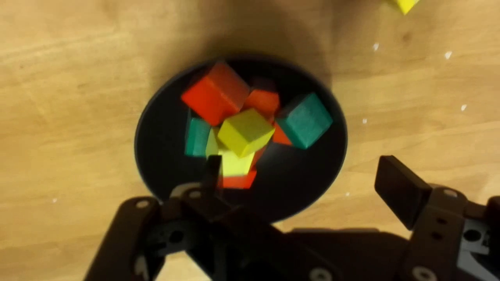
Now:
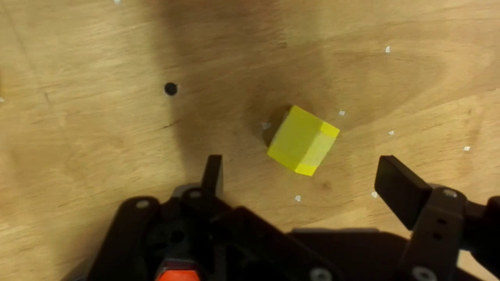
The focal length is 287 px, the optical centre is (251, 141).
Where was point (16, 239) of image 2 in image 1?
[118, 47]
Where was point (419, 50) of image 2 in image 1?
out of view
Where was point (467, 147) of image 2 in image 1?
out of view
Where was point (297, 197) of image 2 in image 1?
[374, 47]
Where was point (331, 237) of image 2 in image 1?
on the gripper
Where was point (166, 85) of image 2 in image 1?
out of view
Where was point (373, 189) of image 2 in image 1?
[447, 51]
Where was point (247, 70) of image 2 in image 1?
out of view
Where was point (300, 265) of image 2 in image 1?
on the gripper
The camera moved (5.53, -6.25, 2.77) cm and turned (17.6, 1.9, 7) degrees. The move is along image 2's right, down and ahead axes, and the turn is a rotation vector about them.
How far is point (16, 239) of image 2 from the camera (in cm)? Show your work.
Match in image 1: (118, 47)
Lens distortion: small
Without the rotation = (118, 47) rotated by (-17.6, -1.9, -7) degrees = (107, 154)
Shift in x = 107 - 16 = 91 px
Pixels from centre = 107 - 251 = -144 px
Depth = (focal length * move right - pixels from centre * move ahead) / shift = (287 * 5.53 - (-144) * 2.77) / 91 = (1587.11 - (-398.88)) / 91 = 1985.99 / 91 = 21.8 cm
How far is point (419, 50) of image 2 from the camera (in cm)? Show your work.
Match in image 1: out of view, so can't triangulate
Depth ≈ 22.7 cm
